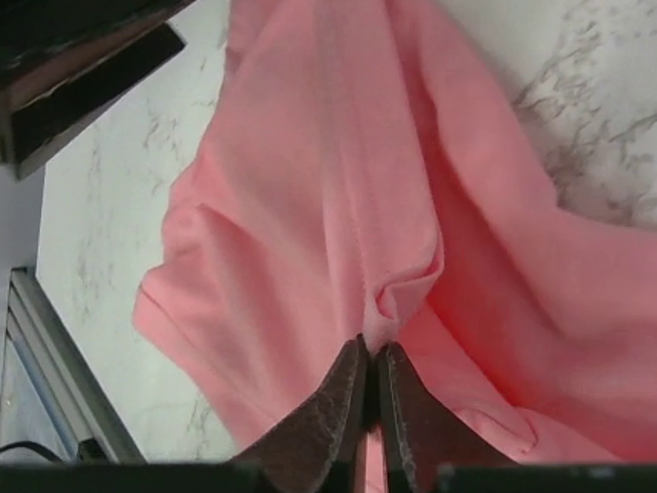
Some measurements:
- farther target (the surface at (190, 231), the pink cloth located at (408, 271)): The surface at (190, 231).
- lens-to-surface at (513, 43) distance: 18.0 centimetres.
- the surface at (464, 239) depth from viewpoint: 18.7 centimetres.
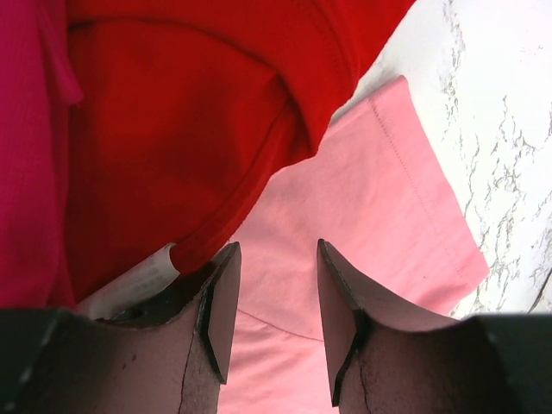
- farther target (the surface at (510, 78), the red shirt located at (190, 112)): The surface at (510, 78).
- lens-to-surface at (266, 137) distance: 10.4 centimetres.
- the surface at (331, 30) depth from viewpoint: 9.6 centimetres.
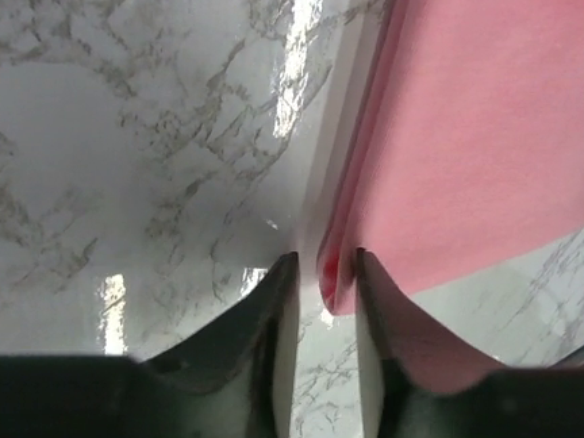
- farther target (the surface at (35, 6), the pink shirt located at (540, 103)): The pink shirt located at (540, 103).
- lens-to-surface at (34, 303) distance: 11.6 centimetres.
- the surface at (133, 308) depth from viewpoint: 13.3 centimetres.
